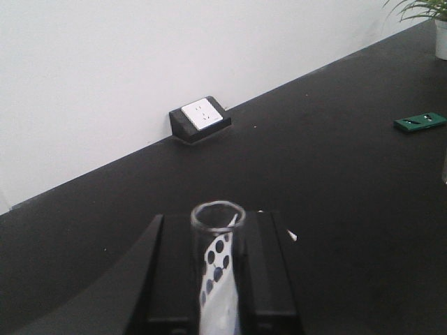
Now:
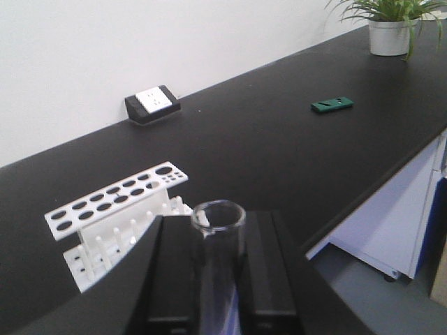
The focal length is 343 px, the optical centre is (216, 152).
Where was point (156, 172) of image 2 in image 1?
hidden
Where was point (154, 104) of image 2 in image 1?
[203, 119]
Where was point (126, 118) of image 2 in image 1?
[170, 135]
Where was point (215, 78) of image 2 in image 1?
[264, 86]
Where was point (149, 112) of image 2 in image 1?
[198, 128]
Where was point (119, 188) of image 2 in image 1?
hidden
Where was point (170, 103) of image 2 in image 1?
[220, 118]
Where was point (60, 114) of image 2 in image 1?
[98, 133]
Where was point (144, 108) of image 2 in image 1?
[192, 124]
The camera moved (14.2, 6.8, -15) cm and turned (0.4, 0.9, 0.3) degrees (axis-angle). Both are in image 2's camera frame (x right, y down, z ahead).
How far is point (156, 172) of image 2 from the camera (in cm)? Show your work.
Match in image 1: hidden, so can't triangulate
Depth by eye: about 62.7 cm
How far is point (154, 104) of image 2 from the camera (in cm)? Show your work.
Match in image 1: (203, 119)
Lens distortion: small
With the camera's turn undone = (203, 119) rotated by (-0.4, -0.9, -0.3) degrees = (197, 121)
Parallax in x = 197 - 154 = 43 px
Pixels from centre = 197 - 216 = -19 px
Depth = (focal length * move right - pixels from centre * move ahead) / parallax = (343 * 14.2 - (-19) * (-15)) / 43 = (4870.6 - 285) / 43 = 4585.6 / 43 = 106.6 cm
